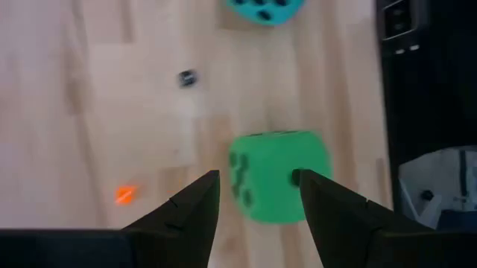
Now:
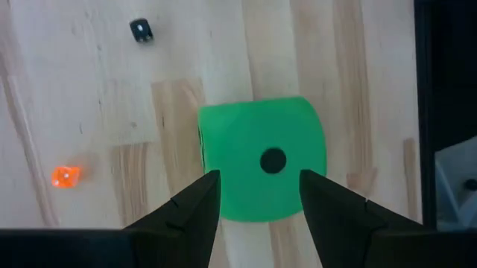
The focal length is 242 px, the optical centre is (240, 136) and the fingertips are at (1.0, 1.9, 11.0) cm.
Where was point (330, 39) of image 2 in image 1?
[323, 84]
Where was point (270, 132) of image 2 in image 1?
[291, 156]
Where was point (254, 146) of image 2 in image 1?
[282, 167]
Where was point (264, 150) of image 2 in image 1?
[290, 170]
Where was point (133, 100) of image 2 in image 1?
[178, 132]
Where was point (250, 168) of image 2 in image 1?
[281, 183]
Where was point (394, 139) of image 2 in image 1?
[370, 158]
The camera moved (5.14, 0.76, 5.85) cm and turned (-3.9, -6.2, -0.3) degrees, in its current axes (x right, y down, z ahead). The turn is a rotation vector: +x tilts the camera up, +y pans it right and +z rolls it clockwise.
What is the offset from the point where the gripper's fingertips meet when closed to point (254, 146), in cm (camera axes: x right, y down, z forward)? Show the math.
Match in image 1: (282, 167)
Lens distortion: small
Without the rotation = (282, 167) rotated by (3.9, 6.2, 0.3) degrees = (309, 151)
Shift in x = 309 − 254 = 55 px
Pixels from centre = 309 − 240 = 69 px
Depth = (focal length × move right − pixels from centre × move ahead) ÷ shift = (242 × 5.14 − 69 × 5.85) ÷ 55 = (1243.88 − 403.65) ÷ 55 = 840.23 ÷ 55 = 15.3 cm
Right of the camera = (x − centre x) × depth ÷ focal length = (254 − 240) × 15.3 ÷ 242 = 0.9 cm
Down from the camera = (y − centre y) × depth ÷ focal length = (146 − 136) × 15.3 ÷ 242 = 0.6 cm
Offset = (right, down, depth) − fingertips = (0.9, 0.6, 15.3) − (1.0, 1.9, 11.0) = (-0.1, -1.3, 4.3) cm
Between the fingers? no
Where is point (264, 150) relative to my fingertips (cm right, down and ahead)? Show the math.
Match in image 1: (290, 170)
Lens distortion: small
Without the rotation = (290, 170) rotated by (3.9, 6.2, 0.3) degrees = (317, 154)
Shift in x = 317 − 264 = 53 px
Pixels from centre = 317 − 240 = 77 px
Depth = (focal length × move right − pixels from centre × move ahead) ÷ shift = (242 × 5.14 − 77 × 5.85) ÷ 53 = (1243.88 − 450.45) ÷ 53 = 793.43 ÷ 53 = 15.0 cm
Right of the camera = (x − centre x) × depth ÷ focal length = (264 − 240) × 15.0 ÷ 242 = 1.5 cm
Down from the camera = (y − centre y) × depth ÷ focal length = (150 − 136) × 15.0 ÷ 242 = 0.9 cm
Offset = (right, down, depth) − fingertips = (1.5, 0.9, 15.0) − (1.0, 1.9, 11.0) = (0.5, -1.0, 4.0) cm
Between the fingers? no
